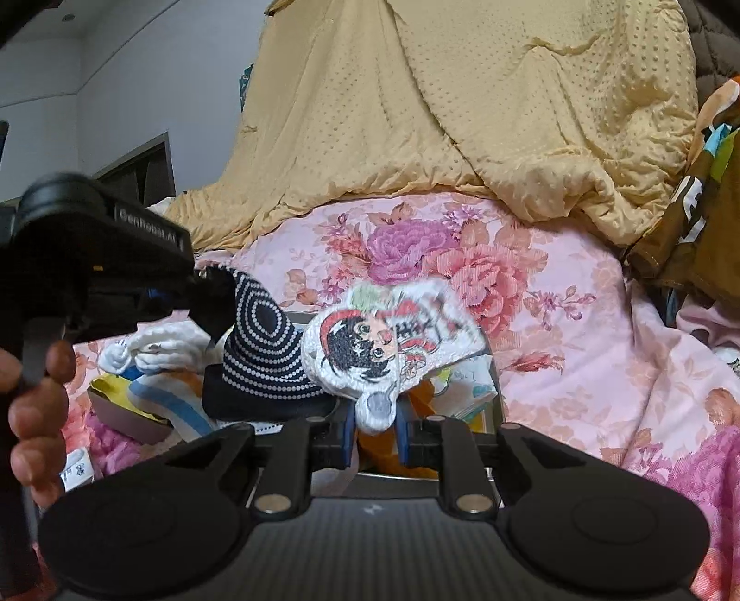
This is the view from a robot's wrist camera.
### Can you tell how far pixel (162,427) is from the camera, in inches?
Close to 7.6 in.

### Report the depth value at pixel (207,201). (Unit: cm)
Looks like 71.9 cm.

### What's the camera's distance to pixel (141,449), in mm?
221 mm or so.

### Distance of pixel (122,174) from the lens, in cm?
Its depth is about 153.0 cm.

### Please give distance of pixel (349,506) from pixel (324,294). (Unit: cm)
It comes to 42.6 cm.

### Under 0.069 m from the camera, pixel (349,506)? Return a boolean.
True

